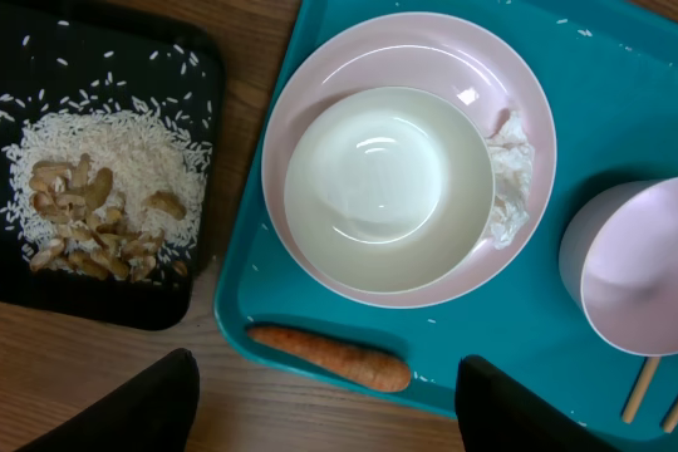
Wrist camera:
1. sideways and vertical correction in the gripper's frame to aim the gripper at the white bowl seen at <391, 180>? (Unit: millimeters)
Move 42 mm right and 20 mm down.
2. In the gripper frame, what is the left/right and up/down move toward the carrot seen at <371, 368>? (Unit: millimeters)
Shift 31 mm right and 148 mm down.
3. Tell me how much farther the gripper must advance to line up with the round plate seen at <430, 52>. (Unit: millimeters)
201 mm forward.
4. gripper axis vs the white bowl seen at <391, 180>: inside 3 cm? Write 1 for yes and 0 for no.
0
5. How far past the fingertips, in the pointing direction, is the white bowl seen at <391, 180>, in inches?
7.4 in forward.
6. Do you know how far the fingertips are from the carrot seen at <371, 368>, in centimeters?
21.1 cm from the fingertips.
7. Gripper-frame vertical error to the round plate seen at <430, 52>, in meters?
It's 0.059 m up in the gripper's frame.
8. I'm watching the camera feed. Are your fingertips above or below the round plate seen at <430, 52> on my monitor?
In the image, the fingertips are below the round plate seen at <430, 52>.
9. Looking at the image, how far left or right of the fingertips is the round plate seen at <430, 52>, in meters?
0.062 m right.
